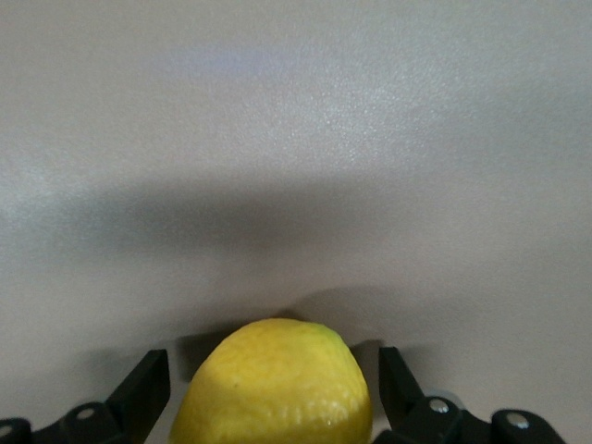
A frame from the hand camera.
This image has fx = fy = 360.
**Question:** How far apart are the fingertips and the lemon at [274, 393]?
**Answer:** roughly 5.8 centimetres

